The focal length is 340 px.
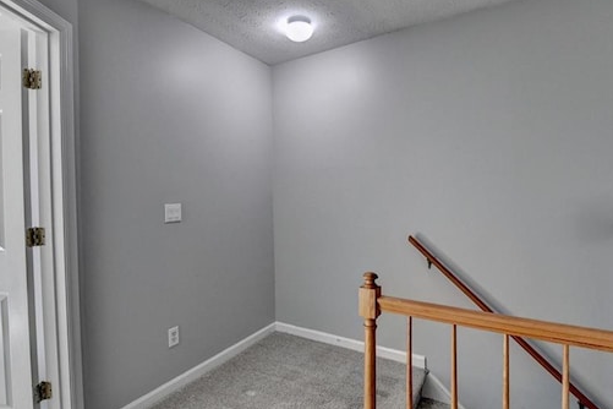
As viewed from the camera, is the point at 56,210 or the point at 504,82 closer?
the point at 56,210

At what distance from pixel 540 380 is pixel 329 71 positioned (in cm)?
250

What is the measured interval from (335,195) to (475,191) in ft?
3.32

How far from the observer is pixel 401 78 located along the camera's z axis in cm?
241

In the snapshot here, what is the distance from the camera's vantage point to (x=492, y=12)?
208 cm

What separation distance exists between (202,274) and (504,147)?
2.14 m

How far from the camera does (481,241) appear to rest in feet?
7.18

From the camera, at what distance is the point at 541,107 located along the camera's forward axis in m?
1.96

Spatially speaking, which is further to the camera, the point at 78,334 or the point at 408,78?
the point at 408,78

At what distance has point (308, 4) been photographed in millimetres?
2033

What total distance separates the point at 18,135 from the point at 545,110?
274 cm

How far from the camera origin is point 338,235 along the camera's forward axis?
8.96 feet

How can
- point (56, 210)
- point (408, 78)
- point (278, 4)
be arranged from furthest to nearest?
point (408, 78)
point (278, 4)
point (56, 210)

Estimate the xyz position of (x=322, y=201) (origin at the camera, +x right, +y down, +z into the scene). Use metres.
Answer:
(0.13, -0.03, 2.79)

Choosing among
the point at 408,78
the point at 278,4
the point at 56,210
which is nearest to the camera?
the point at 56,210

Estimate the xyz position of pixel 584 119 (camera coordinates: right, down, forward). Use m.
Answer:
(1.55, -0.48, 1.85)

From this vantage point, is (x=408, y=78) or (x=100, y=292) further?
(x=408, y=78)

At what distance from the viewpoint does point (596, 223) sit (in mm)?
1856

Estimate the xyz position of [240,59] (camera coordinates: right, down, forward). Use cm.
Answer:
(-52, -115, 267)

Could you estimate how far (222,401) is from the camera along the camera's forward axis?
6.89 feet

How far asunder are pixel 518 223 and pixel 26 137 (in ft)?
8.69

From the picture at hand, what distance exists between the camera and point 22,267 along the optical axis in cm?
160

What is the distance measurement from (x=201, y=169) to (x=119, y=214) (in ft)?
2.07
